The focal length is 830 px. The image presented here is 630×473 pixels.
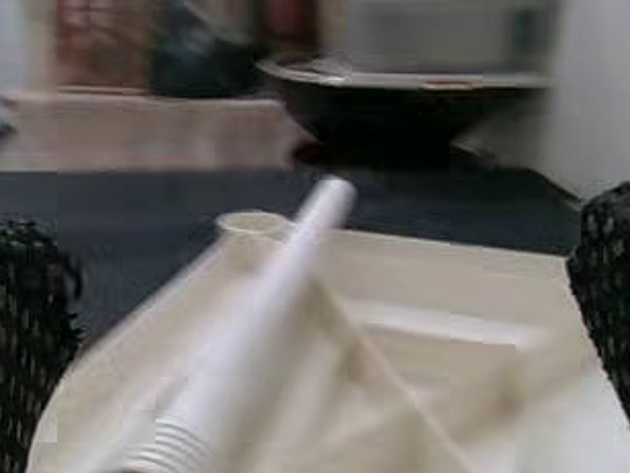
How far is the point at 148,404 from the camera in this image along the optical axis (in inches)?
16.25

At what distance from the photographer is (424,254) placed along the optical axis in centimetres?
57.7

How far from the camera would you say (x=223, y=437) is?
35.4 cm

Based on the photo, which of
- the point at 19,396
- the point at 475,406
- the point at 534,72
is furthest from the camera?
the point at 534,72

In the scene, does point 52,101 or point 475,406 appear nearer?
point 475,406

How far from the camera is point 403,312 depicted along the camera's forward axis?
551mm

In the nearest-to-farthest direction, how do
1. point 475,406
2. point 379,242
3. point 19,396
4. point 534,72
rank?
point 19,396
point 475,406
point 379,242
point 534,72

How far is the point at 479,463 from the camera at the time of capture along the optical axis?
39.4 cm

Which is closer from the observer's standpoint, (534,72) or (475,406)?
(475,406)

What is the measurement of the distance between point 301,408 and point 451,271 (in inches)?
7.25

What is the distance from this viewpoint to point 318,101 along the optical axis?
1.057 meters

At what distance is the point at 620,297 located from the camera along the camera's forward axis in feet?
0.299

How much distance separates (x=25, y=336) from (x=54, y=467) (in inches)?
11.92

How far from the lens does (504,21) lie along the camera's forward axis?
1.008 m

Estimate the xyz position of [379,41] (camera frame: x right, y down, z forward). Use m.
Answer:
(0.079, -0.239, 1.014)

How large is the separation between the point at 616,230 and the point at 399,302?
1.548 feet

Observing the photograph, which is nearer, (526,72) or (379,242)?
(379,242)

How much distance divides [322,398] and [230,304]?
123 mm

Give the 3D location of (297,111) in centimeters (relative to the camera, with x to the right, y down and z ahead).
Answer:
(-2.4, -16.9, 111.2)

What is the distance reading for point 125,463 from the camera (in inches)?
12.58

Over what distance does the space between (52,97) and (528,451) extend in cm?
111.6

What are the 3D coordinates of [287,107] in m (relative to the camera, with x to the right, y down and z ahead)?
(-0.038, -0.177, 1.126)

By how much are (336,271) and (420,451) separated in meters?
0.196
